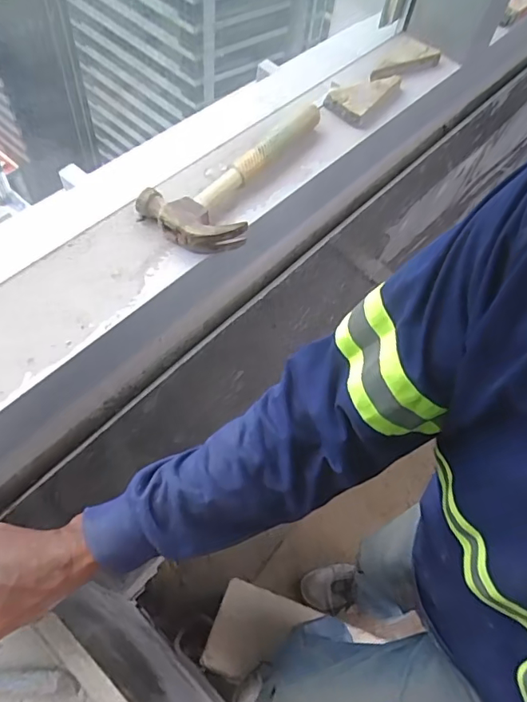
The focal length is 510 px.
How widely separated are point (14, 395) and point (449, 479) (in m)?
0.385

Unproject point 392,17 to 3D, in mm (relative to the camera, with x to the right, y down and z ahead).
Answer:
(199, -515, 791)

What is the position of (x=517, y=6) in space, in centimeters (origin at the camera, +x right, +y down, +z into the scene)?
(40.5, -55.1, 81.8)

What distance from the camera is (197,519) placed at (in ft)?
1.385

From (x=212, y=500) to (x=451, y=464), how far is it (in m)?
0.196

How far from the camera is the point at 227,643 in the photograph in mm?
1130

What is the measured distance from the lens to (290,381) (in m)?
0.443

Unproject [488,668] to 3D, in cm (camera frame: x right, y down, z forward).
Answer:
(20.5, 28.9, 46.6)

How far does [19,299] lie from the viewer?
50.8 centimetres

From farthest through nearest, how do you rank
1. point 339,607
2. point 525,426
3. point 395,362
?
point 339,607, point 395,362, point 525,426

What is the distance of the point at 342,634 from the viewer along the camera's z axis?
98.5 centimetres

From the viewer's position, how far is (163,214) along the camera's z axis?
21.33 inches

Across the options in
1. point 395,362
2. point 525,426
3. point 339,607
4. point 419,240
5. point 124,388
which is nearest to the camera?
point 525,426

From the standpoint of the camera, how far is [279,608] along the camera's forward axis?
3.872ft

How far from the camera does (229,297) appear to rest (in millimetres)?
664

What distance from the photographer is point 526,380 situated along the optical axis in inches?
10.64

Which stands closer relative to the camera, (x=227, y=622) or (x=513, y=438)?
(x=513, y=438)

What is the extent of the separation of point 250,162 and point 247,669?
3.446 feet

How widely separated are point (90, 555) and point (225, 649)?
871 millimetres

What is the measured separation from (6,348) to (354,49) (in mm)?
768

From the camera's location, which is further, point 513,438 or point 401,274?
point 401,274

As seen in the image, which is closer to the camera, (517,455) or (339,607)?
(517,455)

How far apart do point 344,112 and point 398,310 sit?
1.432 ft
